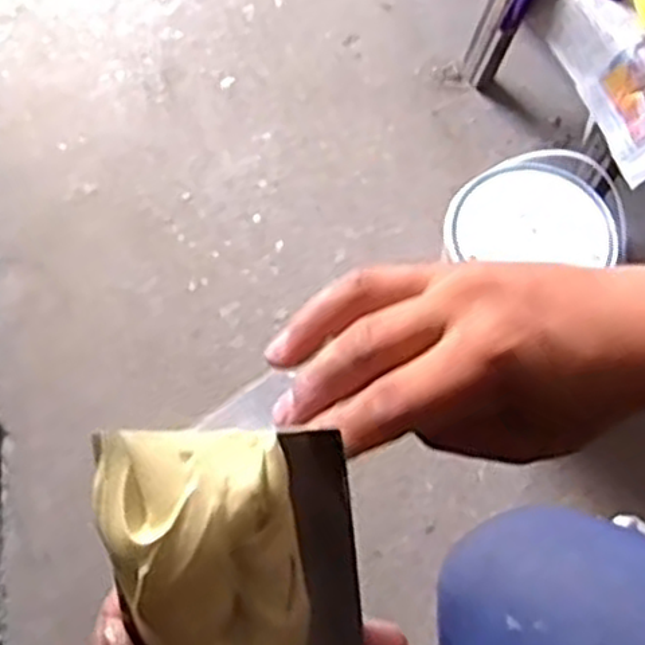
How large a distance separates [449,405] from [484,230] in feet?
1.70

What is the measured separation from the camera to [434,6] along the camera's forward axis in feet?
3.79

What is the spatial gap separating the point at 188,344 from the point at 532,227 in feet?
1.26

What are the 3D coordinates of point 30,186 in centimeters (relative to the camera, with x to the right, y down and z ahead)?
(-34.5, -16.6, 104.7)

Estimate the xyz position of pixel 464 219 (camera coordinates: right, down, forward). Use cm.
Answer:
(13.1, -9.9, 82.0)

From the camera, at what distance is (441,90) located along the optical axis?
1.09 metres

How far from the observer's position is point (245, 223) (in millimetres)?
1013

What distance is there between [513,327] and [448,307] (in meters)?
0.03

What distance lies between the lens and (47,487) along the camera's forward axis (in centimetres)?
92.6

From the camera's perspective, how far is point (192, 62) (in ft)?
3.65

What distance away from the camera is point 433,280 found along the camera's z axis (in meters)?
0.34

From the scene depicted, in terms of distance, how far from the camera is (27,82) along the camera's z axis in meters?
1.10

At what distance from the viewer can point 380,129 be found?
3.485ft

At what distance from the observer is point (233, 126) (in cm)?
107.7

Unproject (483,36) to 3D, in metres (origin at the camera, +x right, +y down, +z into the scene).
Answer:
(0.195, -0.350, 1.045)
